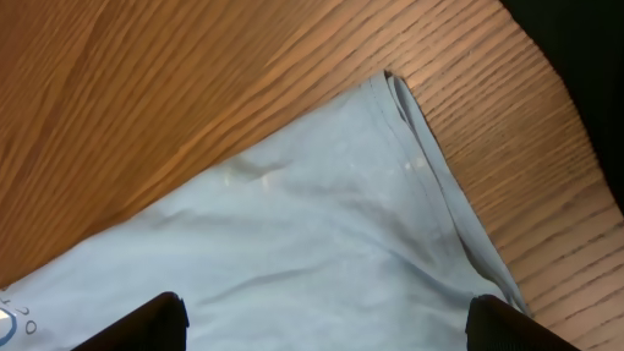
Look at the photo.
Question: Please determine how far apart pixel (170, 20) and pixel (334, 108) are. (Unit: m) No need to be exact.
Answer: 0.14 meters or so.

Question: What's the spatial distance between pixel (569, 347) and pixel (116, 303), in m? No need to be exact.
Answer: Roughly 0.36 meters in a straight line.

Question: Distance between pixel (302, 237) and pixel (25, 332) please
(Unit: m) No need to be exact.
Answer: Looks like 0.32 meters.

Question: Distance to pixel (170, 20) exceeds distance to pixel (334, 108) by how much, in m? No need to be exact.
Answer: My estimate is 0.04 meters.

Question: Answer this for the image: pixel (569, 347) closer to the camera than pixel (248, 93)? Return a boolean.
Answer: True

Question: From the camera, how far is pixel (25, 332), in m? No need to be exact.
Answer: Estimated at 0.40 meters.

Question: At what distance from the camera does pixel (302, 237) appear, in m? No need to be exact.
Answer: About 0.27 meters.

